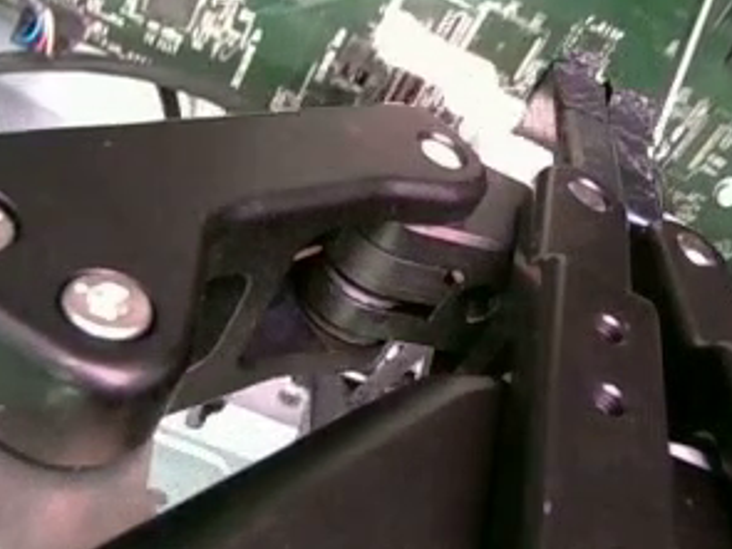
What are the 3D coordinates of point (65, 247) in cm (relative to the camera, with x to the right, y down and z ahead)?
(-2.2, -0.2, 7.7)

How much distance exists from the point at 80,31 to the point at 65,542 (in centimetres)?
20.0

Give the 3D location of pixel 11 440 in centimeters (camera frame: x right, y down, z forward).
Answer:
(-2.4, 1.1, 7.3)

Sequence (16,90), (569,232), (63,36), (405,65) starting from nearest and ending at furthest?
(569,232), (405,65), (63,36), (16,90)

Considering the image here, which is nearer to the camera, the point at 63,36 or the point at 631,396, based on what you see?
the point at 631,396

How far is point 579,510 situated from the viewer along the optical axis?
0.07 m

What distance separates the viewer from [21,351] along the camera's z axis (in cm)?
6.9

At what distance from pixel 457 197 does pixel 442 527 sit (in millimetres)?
45

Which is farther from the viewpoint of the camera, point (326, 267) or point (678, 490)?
point (326, 267)

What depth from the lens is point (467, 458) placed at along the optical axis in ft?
0.26

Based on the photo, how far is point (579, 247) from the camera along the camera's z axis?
104mm

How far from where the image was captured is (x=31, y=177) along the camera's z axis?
0.08 m

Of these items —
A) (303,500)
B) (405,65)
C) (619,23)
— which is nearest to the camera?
(303,500)

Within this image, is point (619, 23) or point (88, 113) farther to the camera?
point (88, 113)

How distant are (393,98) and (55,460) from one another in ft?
0.56

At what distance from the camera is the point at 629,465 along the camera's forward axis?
7.5 cm

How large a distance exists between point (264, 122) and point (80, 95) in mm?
187

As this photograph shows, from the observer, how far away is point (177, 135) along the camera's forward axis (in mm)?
95

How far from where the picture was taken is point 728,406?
0.09 metres

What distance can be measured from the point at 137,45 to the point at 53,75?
3.6 centimetres

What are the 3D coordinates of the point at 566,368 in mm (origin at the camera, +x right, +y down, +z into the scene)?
(17, 8, 83)

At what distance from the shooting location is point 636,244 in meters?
0.12

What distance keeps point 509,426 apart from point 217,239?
30 mm
